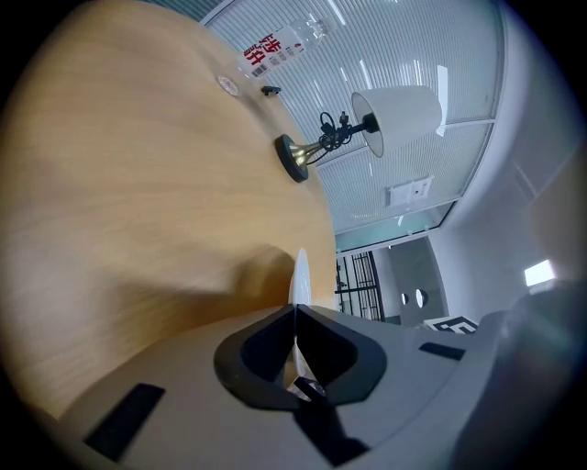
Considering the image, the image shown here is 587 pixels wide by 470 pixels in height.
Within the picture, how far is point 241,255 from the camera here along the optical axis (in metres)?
0.141

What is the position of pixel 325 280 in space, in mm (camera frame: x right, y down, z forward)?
(79, 115, 340)

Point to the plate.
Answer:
(300, 271)

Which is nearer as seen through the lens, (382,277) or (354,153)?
(354,153)

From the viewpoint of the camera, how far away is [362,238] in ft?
7.354

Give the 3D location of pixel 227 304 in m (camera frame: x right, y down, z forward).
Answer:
(-0.060, 0.062, 0.109)

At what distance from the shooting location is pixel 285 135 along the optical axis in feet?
1.008

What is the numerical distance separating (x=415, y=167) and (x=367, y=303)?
2.070m

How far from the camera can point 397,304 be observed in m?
2.698

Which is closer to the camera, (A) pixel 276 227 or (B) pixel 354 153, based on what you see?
(A) pixel 276 227

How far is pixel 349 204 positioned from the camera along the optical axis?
1345 mm

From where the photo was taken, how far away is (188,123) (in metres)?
0.106

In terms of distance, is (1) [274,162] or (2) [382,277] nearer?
(1) [274,162]

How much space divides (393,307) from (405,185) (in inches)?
122.00

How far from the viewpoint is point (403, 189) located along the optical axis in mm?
1114

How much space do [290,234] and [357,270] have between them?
96.95 inches

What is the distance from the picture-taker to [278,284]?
0.180m

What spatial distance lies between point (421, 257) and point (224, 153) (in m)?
3.651
